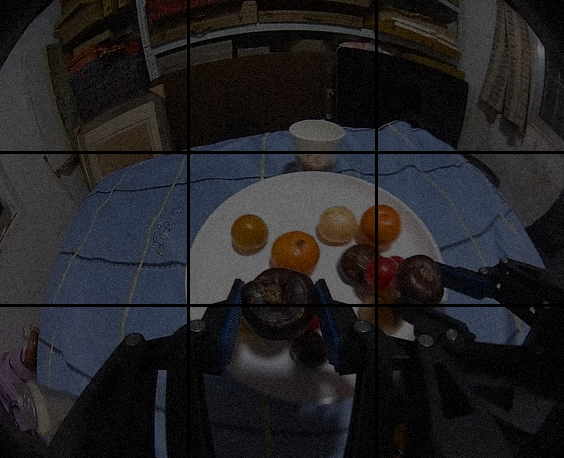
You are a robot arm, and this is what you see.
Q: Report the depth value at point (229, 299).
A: 100 millimetres
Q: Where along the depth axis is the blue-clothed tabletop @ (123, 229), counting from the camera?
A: 277 millimetres
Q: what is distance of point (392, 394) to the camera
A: 43 millimetres
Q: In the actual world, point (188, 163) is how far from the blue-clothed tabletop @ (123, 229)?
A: 177 millimetres
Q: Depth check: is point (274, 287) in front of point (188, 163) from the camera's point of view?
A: yes
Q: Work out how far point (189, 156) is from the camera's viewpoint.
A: 391 millimetres
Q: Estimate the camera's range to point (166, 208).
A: 303 millimetres
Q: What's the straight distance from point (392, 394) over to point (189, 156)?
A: 453 millimetres
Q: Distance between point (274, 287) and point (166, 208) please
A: 267 millimetres
